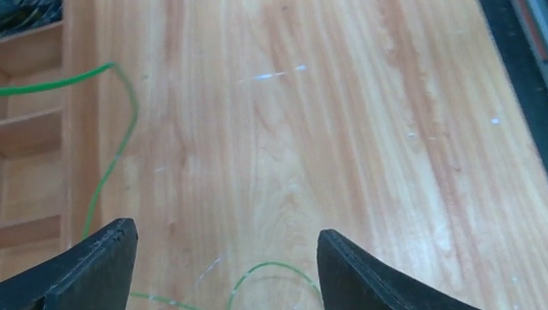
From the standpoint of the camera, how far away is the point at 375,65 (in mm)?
363

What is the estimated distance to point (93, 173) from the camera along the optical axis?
1.110 ft

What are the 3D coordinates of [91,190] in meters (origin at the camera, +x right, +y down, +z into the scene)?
(-0.141, 0.027, 0.327)

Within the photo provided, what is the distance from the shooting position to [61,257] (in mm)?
103

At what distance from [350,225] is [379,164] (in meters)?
0.050

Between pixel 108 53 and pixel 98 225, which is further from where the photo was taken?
pixel 108 53

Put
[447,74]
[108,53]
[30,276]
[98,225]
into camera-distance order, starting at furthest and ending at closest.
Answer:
1. [108,53]
2. [447,74]
3. [98,225]
4. [30,276]

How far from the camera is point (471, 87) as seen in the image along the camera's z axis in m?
0.346

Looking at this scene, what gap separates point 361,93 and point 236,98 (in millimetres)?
99

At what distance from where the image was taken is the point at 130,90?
1.247 ft

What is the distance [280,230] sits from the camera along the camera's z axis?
314mm

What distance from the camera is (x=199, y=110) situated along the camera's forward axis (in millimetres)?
364

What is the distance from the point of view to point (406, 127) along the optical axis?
0.338m

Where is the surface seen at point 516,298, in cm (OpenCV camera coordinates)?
(14.9, 8.9, 28.2)

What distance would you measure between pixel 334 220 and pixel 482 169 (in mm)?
107

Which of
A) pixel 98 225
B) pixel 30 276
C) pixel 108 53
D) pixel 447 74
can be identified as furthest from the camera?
pixel 108 53

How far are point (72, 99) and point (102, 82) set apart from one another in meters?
0.062

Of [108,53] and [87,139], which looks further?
[108,53]

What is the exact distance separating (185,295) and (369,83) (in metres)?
0.214

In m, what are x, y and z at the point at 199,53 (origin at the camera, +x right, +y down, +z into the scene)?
(-0.066, -0.089, 0.388)

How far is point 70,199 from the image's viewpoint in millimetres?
291

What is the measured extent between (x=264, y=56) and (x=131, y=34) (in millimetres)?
132

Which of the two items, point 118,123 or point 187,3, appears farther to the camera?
point 187,3
